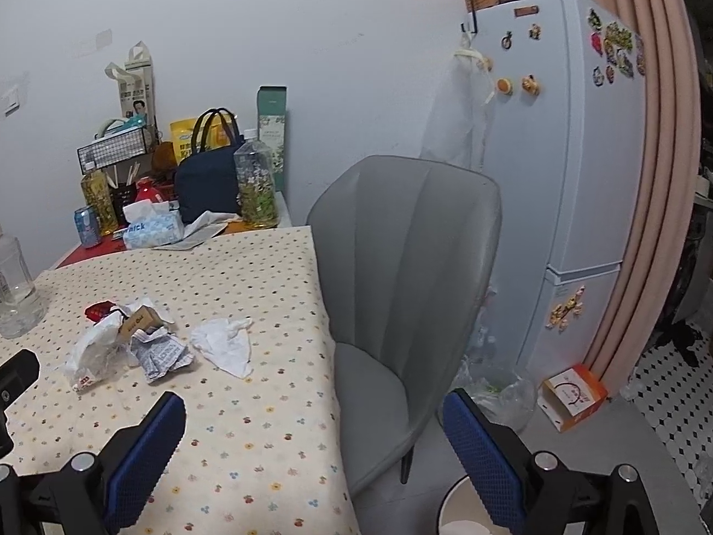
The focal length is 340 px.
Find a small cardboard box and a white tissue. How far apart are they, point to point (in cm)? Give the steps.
Small cardboard box: pixel (574, 392), depth: about 97.5 cm
White tissue: pixel (222, 341), depth: about 40.0 cm
Difference across the image: about 117.7 cm
Depth difference = 97.5 - 40.0 = 57.5 cm
Total distance = sqrt(difference across the image^2 + depth difference^2) = sqrt(117.7^2 + 57.5^2) = 131.0 cm
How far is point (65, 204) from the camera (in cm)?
102.3
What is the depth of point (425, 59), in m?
0.942
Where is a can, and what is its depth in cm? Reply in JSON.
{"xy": [85, 217], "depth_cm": 75.1}
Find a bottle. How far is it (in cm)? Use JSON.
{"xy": [252, 158], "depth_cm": 68.7}
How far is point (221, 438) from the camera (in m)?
0.295
